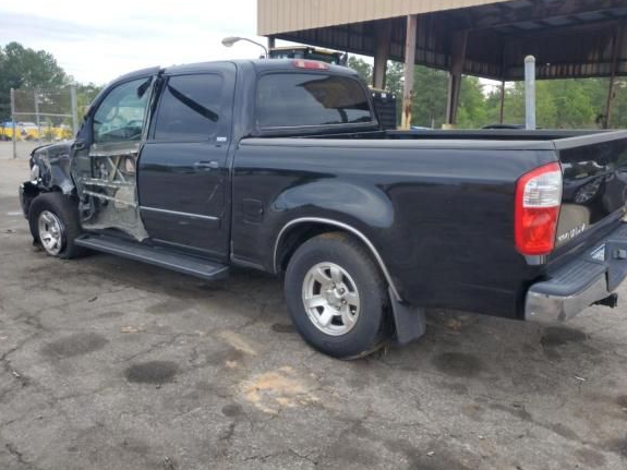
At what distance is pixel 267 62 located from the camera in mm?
4222

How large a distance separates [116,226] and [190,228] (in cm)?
119

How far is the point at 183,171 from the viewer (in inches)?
167

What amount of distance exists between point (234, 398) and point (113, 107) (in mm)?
3220

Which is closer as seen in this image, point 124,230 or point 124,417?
point 124,417

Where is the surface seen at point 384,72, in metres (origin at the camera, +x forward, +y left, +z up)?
(21.89, -2.84, 6.50)

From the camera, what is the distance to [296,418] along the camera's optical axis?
2903 mm

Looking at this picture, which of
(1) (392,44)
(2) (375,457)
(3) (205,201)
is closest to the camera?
(2) (375,457)

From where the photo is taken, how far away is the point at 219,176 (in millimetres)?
3991

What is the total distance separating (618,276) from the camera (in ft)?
11.0

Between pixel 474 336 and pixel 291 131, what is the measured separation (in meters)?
2.06

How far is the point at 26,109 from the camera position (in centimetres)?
1937

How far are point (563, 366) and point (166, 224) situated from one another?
10.2ft

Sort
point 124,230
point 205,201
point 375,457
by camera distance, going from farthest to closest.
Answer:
point 124,230 > point 205,201 > point 375,457

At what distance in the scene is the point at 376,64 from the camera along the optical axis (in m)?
21.6

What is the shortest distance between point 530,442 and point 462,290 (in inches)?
31.7

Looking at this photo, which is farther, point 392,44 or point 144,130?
point 392,44

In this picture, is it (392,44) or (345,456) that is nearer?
(345,456)

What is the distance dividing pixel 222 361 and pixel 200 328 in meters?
0.62

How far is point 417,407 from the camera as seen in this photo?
9.96 ft

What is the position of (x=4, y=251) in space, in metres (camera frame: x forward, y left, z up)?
(6.33, 3.52, -0.19)

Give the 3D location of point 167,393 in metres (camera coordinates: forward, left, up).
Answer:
(3.15, 0.83, -0.90)

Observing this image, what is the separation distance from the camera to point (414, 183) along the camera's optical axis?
117 inches
